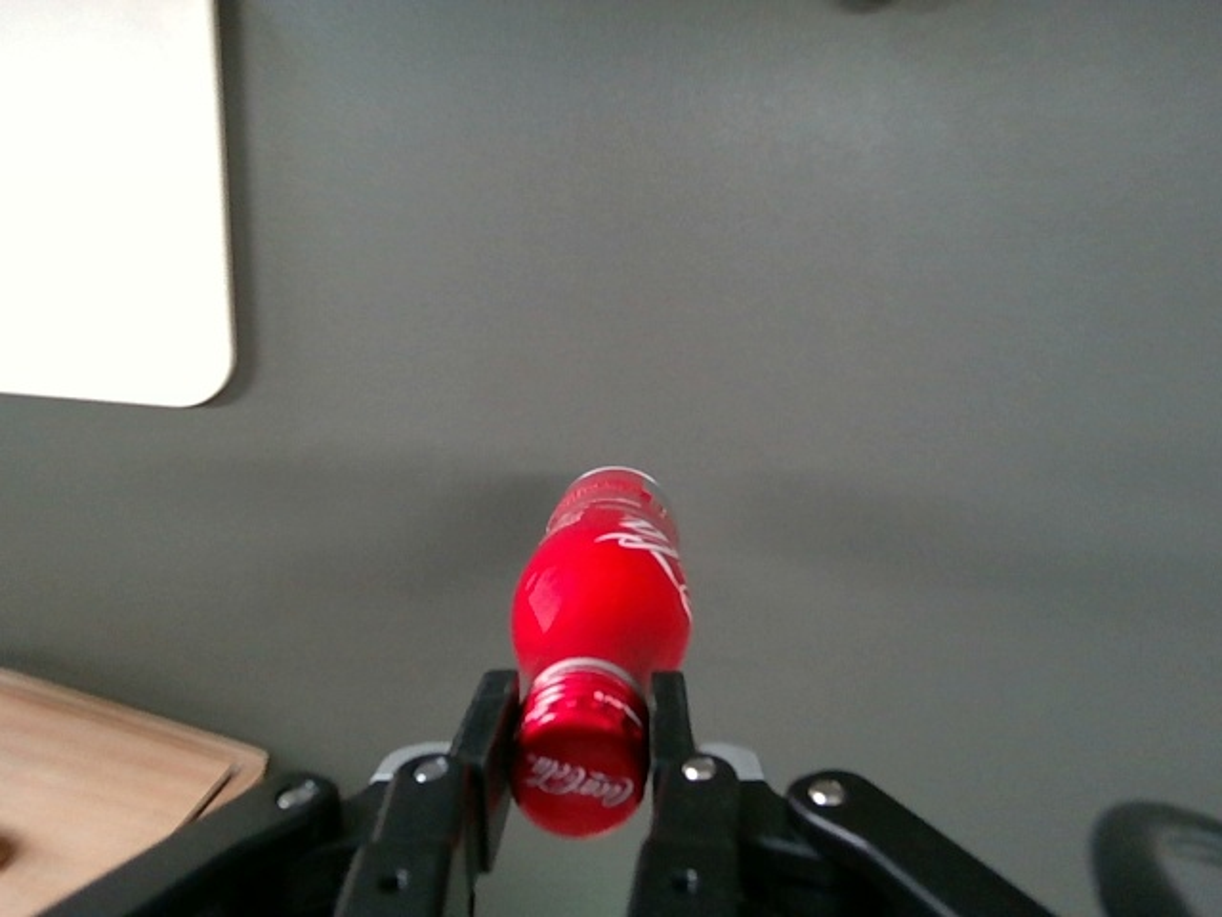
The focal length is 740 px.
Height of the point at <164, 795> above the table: 6cm
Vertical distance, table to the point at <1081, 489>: 0cm
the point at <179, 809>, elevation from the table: 7cm
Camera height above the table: 43cm
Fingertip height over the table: 29cm
